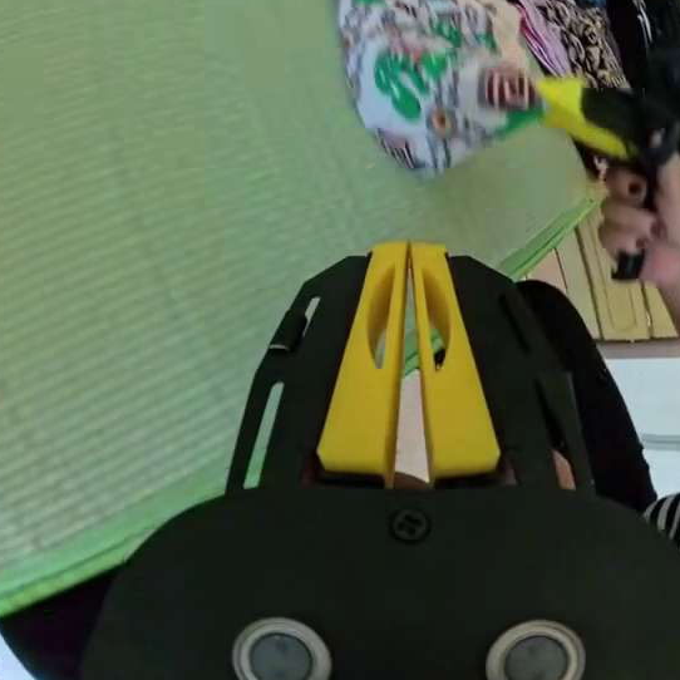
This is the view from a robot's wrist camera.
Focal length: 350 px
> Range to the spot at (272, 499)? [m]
0.06
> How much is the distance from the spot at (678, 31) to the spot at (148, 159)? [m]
1.56
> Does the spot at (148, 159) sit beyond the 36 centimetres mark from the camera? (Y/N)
N
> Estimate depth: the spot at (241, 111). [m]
0.22
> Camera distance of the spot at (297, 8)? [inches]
9
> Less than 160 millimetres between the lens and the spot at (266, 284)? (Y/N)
N
